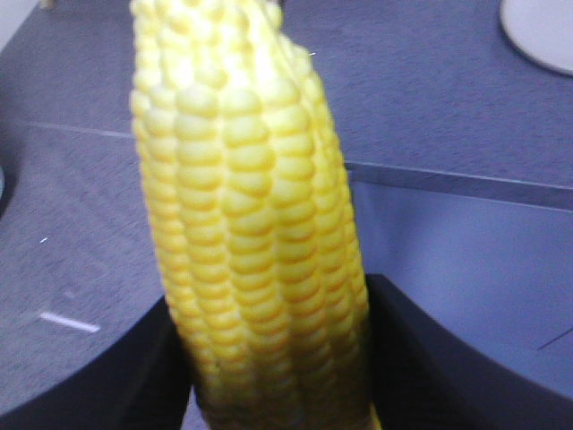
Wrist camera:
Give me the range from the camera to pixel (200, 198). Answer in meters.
0.079
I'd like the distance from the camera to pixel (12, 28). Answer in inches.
29.6
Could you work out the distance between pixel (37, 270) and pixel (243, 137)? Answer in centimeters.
54.4
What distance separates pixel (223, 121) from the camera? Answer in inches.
3.0
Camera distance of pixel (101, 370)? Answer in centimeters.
7.6
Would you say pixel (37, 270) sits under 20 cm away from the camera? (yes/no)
no
